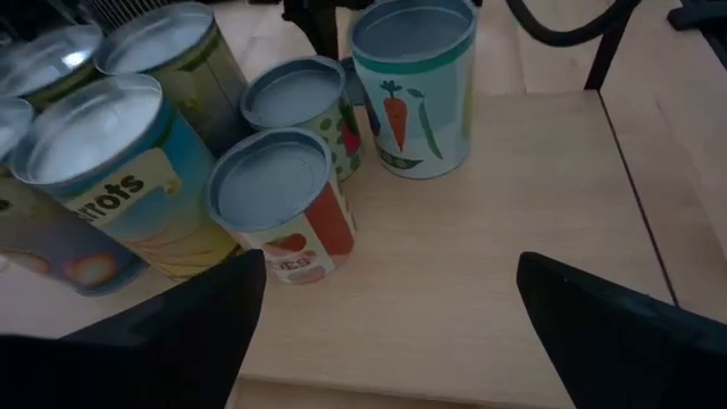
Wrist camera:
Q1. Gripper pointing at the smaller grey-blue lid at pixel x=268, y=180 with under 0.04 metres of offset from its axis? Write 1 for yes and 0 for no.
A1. 0

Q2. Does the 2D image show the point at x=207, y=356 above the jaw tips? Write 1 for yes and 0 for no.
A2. 0.

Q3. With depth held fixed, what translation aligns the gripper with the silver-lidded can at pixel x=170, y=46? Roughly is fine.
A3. Left by 0.11 metres, up by 0.07 metres.

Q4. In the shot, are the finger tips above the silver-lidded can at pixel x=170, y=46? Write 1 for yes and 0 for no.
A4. 0.

